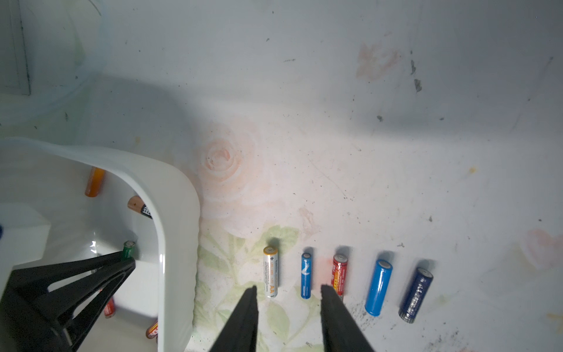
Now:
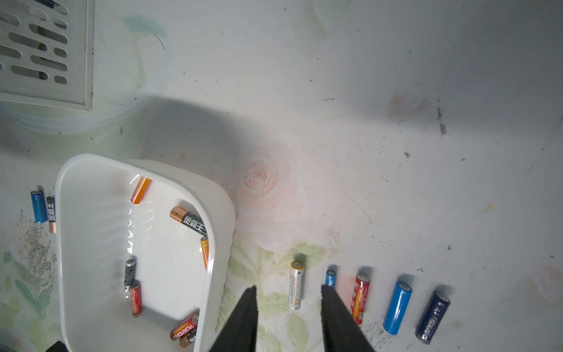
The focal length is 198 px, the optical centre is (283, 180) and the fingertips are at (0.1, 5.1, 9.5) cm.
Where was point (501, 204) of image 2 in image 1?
[484, 167]
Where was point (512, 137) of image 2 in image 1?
[494, 88]
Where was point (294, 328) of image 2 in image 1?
[274, 317]
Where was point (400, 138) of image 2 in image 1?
[371, 100]
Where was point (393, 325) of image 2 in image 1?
[375, 305]
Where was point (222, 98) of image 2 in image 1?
[171, 69]
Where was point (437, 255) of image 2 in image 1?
[418, 228]
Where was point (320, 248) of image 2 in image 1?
[293, 230]
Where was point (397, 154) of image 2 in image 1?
[369, 118]
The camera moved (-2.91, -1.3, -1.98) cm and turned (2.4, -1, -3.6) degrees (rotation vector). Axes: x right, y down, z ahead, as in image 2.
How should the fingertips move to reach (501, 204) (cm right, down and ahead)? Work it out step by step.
In image 1: (484, 167)
Lens distortion: small, but non-square pixels can throw off triangulation
Depth by eye ≈ 17.1 cm
Right of the camera ≈ 18.9 cm
Down from the camera ≈ 1.9 cm
Offset = (right, down, depth) − fingertips = (18.9, 1.9, 17.1) − (0.1, 5.1, 9.5) = (18.8, -3.2, 7.6) cm
Between the fingers? no
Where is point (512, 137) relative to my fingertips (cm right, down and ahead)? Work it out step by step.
In image 1: (494, 88)
Lens distortion: small, but non-square pixels can throw off triangulation
Depth by eye ≈ 16.2 cm
Right of the camera ≈ 18.9 cm
Down from the camera ≈ -3.4 cm
Offset = (right, down, depth) − fingertips = (18.9, -3.4, 16.2) − (0.1, 5.1, 9.5) = (18.8, -8.5, 6.7) cm
Between the fingers? no
